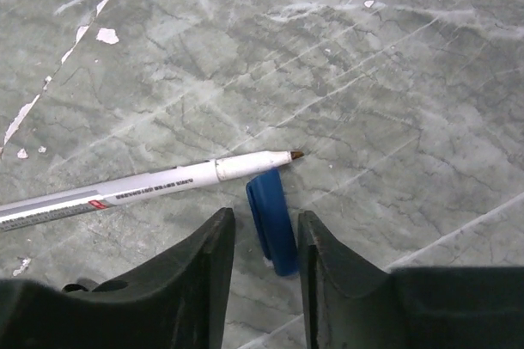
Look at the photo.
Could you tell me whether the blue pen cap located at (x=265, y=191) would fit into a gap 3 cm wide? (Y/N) Y
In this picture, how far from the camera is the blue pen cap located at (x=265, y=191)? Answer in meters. I'd estimate 0.146 m.
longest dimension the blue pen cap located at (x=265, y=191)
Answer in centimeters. Roughly 4.2 cm.
